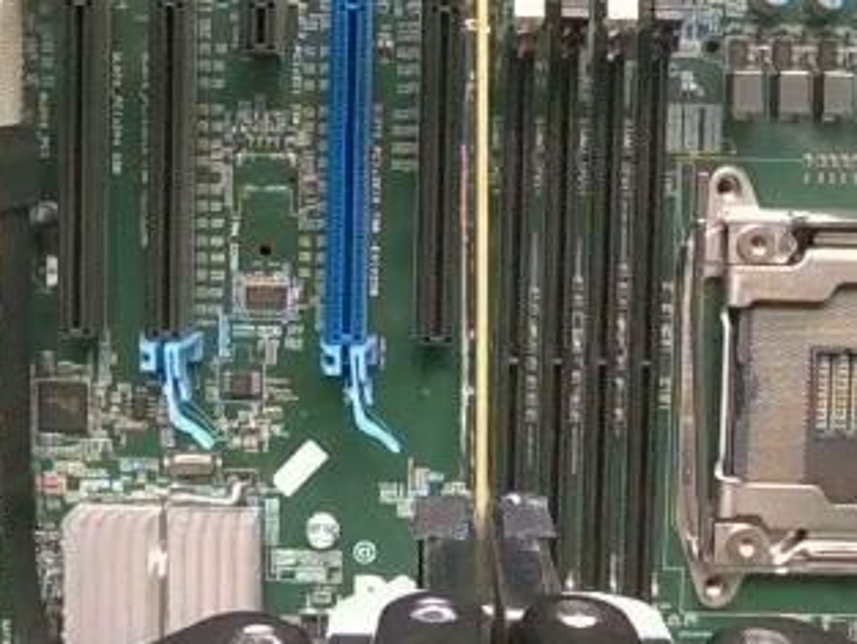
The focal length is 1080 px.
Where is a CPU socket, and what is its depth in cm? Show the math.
Pixel: (841, 382)
Edge pixels: (843, 572), (847, 211)
Span in the image = √((847 - 843)² + (572 - 211)²) = 361 px
Physical span ≈ 8.4 cm
Depth = focal length × physical span / span in the image = 1080 × 8.4 / 361 = 25.1 cm
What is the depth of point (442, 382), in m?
0.252
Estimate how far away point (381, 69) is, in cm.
24.9
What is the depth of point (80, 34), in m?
0.242
